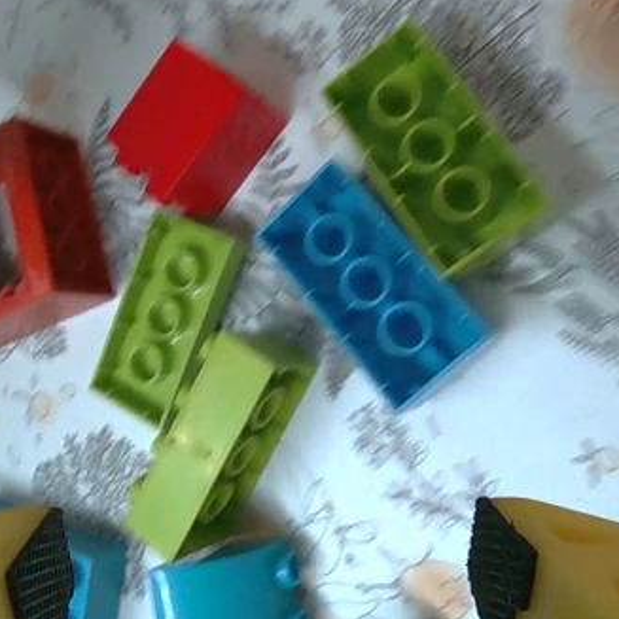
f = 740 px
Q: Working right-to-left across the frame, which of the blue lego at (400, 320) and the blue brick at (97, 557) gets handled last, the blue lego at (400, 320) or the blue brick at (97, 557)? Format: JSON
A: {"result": "the blue brick"}
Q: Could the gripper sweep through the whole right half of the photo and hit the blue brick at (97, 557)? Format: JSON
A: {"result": "no"}
